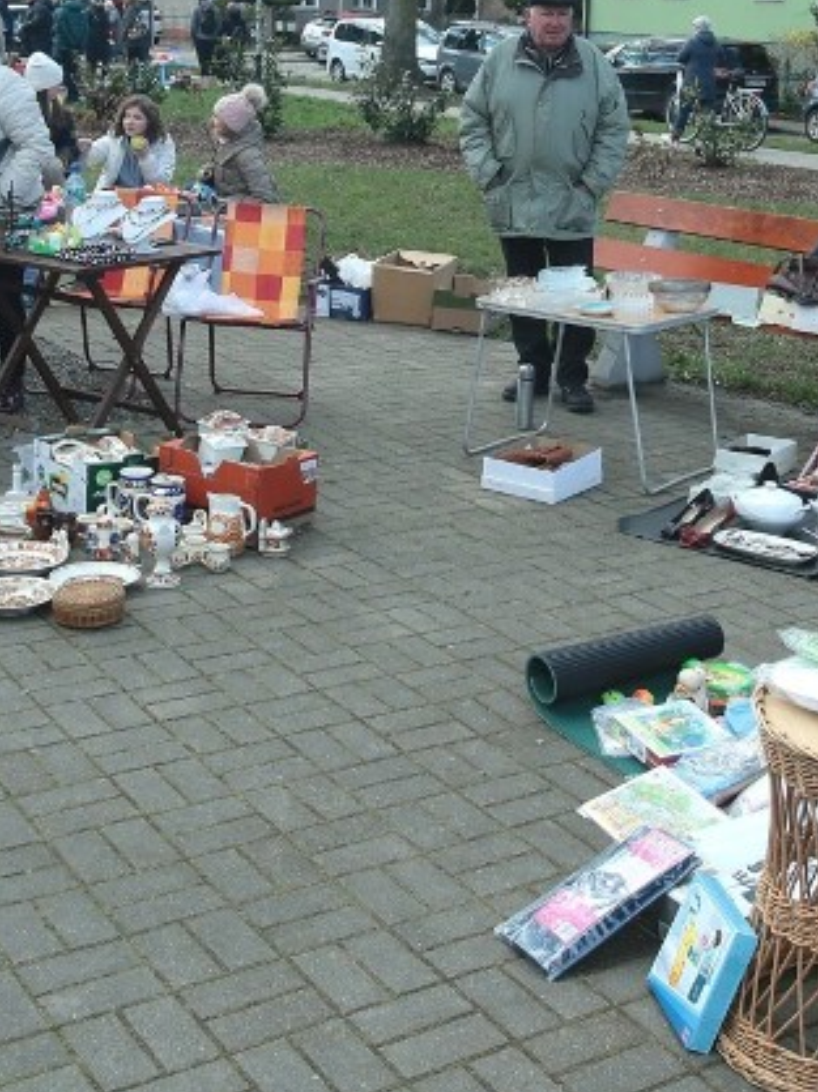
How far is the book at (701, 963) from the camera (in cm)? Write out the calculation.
Endpoints: (733, 879), (670, 1026)
Physical size ≈ 30.0 cm
Apparent size = √((733 - 670)² + (1026 - 879)²) = 160 px
Focal length ≈ 1770 px
Depth = focal length · physical size / apparent size = 1770 · 30.0 / 160 = 331.9 cm
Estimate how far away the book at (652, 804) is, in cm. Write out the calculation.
Endpoints: (578, 812), (724, 813)
Physical size ≈ 33.6 cm
Apparent size = √((724 - 578)² + (813 - 812)²) = 146 px
Depth = focal length · physical size / apparent size = 1770 · 33.6 / 146 = 407.3 cm
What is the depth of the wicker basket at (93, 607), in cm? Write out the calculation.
Endpoints: (50, 603), (127, 603)
Physical size ≈ 22.8 cm
Apparent size = 127 - 50 = 77 px
Depth = focal length · physical size / apparent size = 1770 · 22.8 / 77 = 524.1 cm
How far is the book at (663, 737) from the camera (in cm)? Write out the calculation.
Endpoints: (623, 733), (726, 733)
Physical size ≈ 26.2 cm
Apparent size = 726 - 623 = 103 px
Depth = focal length · physical size / apparent size = 1770 · 26.2 / 103 = 450.2 cm
